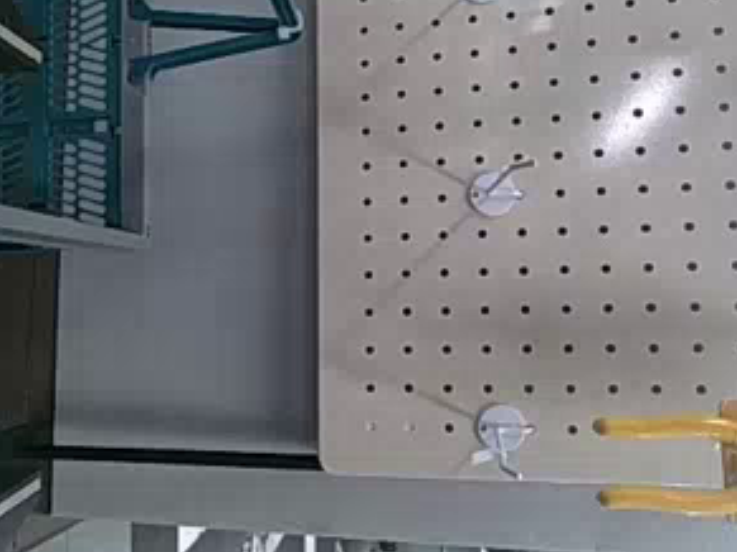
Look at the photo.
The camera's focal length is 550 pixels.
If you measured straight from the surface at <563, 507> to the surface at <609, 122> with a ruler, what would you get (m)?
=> 0.296
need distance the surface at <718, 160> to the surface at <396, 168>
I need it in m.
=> 0.231
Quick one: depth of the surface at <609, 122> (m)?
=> 0.430
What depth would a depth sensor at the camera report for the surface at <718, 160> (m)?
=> 0.423
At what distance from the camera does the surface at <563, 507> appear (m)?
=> 0.438
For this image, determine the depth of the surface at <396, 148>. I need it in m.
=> 0.440
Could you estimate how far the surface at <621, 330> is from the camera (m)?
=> 0.416
